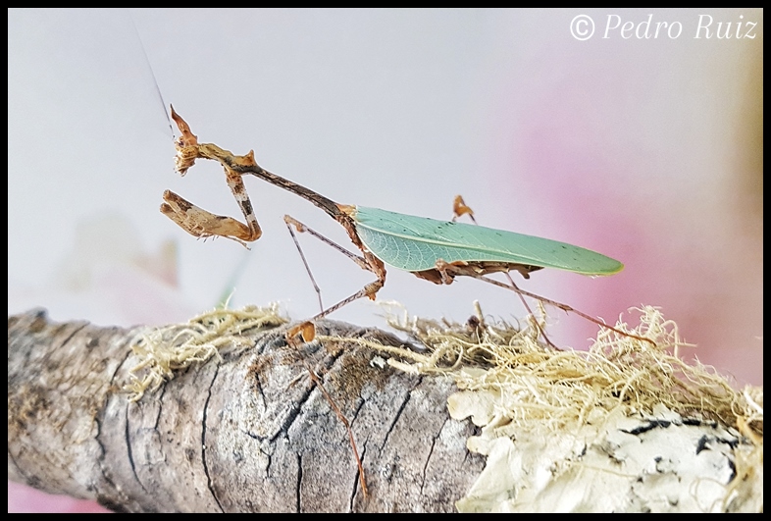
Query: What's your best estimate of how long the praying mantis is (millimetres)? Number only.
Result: 68
